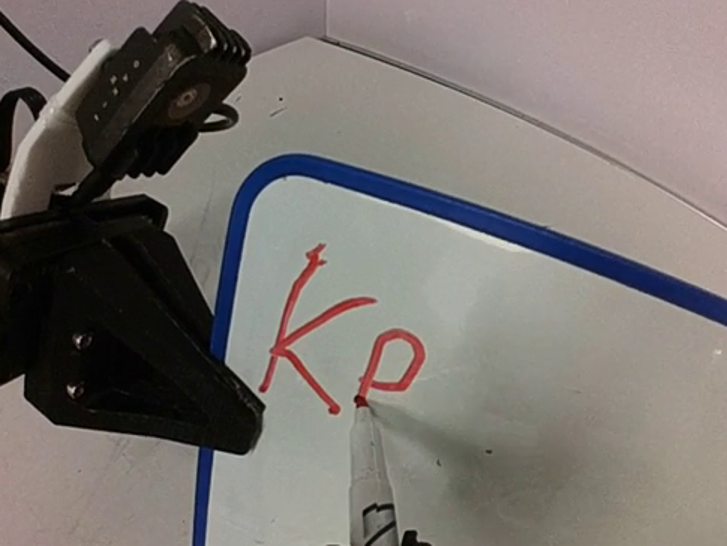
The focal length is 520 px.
**What is the distance between the camera and pixel (435, 345)?
a: 4 inches
b: 5 inches
c: 2 inches
d: 7 inches**
b: 5 inches

**Estimate how far from the lens pixel (326, 534) is.
a: 4 inches
b: 2 inches
c: 6 inches**
c: 6 inches

**Could you estimate how far pixel (125, 303) is from the camera?
a: 22 inches
b: 42 inches
c: 11 inches
d: 6 inches**
d: 6 inches

**Depth reading at pixel (197, 87)?
a: 10 inches
b: 5 inches**
b: 5 inches

**From this vantage point, how far off is pixel (435, 509)?
a: 9 inches
b: 5 inches**
b: 5 inches

**the depth at pixel (436, 12)?
a: 14 inches
b: 8 inches
c: 24 inches**
c: 24 inches

**What is the depth value of pixel (637, 393)?
a: 4 inches
b: 3 inches
c: 7 inches
d: 11 inches**
a: 4 inches

**Give the 3D distance separating pixel (436, 12) and pixel (435, 345).
a: 24 inches
b: 16 inches**
a: 24 inches

